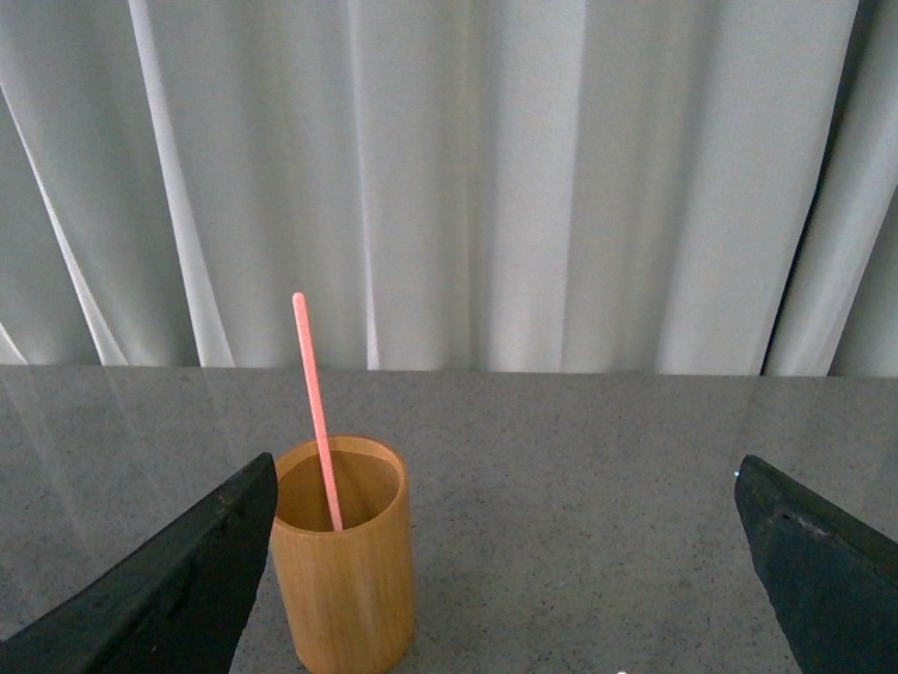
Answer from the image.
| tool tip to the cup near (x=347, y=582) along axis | 0.114 metres. |
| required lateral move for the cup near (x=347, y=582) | Left. |
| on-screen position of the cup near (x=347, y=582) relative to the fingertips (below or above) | Below. |
